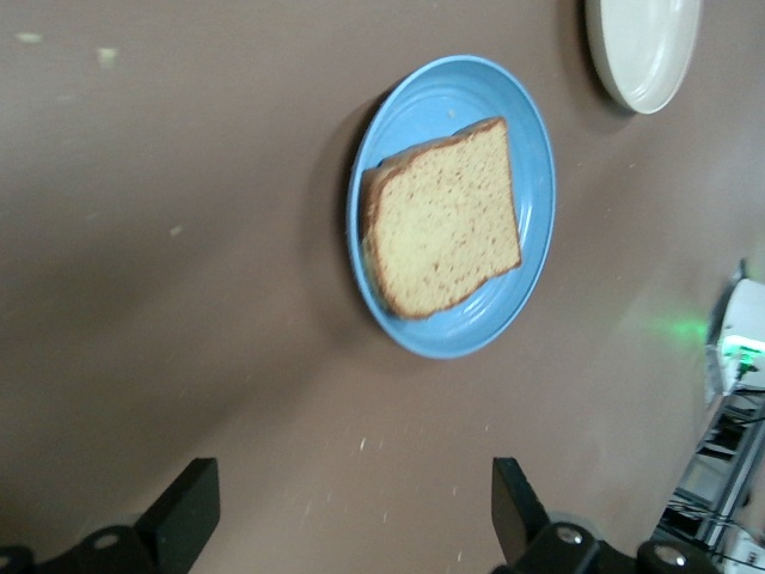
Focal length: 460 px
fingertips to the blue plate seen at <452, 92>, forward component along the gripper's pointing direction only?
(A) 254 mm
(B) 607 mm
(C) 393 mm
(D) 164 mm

D

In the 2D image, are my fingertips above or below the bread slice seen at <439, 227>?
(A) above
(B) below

B

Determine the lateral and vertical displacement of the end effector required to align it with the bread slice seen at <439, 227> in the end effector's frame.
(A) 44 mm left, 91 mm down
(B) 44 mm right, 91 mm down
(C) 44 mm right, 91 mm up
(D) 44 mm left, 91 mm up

C

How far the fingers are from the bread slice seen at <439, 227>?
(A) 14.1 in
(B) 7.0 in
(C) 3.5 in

B

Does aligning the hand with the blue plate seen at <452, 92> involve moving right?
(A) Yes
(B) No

A

